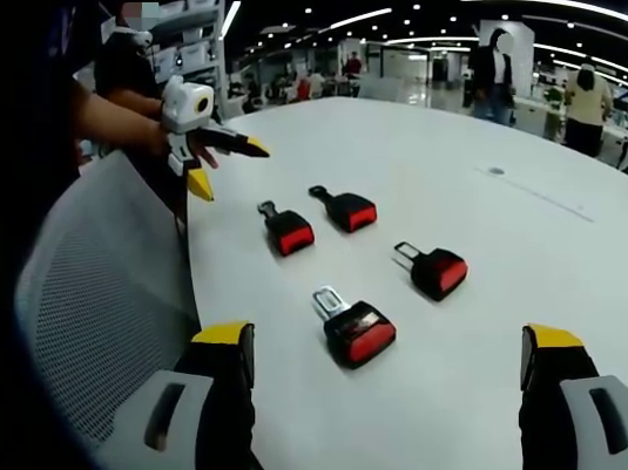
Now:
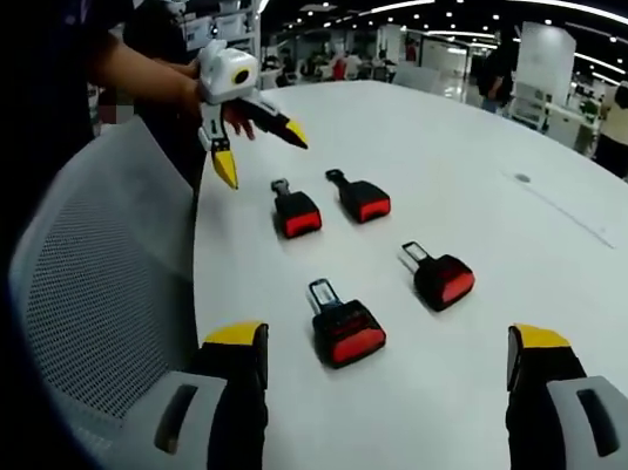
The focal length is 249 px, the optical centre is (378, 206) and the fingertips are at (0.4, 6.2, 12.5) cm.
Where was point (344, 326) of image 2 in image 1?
[354, 326]
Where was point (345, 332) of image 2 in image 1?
[357, 332]
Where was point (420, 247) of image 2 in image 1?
[411, 246]
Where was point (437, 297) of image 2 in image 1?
[435, 288]
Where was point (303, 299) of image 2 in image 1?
[309, 308]
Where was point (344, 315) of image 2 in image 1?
[352, 317]
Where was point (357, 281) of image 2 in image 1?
[358, 285]
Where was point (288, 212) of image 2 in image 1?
[280, 230]
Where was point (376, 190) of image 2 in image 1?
[360, 200]
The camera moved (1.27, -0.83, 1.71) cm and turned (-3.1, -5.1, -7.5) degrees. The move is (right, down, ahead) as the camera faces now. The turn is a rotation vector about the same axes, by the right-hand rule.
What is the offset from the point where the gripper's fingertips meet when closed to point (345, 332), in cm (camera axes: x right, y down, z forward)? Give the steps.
Same point in image 1: (357, 332)
Lens distortion: noticeable, but triangulation still works here
With the camera's turn undone = (357, 332) rotated by (3.1, 5.1, 7.5) degrees = (365, 313)
Disparity in x = 365 − 345 = 20 px
Pixels from centre = 365 − 378 = -13 px
Depth = (focal length × move right − pixels from centre × move ahead) / disparity = (249 × 1.27 − (-13) × 1.71) / 20 = (316.23 − (-22.23)) / 20 = 338.46 / 20 = 16.9 cm
Right of the camera ≈ -2.5 cm
Down from the camera ≈ 9.4 cm
Offset = (right, down, depth) − fingertips = (-2.5, 9.4, 16.9) − (0.4, 6.2, 12.5) = (-2.9, 3.2, 4.4) cm
Would closing now pinch that exact spot? no
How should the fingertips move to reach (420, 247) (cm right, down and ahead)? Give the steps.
Same point in image 1: (411, 246)
Lens distortion: small
With the camera's turn undone = (411, 246) rotated by (3.1, 5.1, 7.5) degrees = (429, 238)
Disparity in x = 429 − 420 = 9 px, too small to triangulate
Estimated depth ≈ 28.4 cm
Right of the camera ≈ 4.9 cm
Down from the camera ≈ 4.8 cm
Offset = (right, down, depth) − fingertips = (4.9, 4.8, 28.4) − (0.4, 6.2, 12.5) = (4.5, -1.4, 15.9) cm
Would closing now pinch that exact spot? no
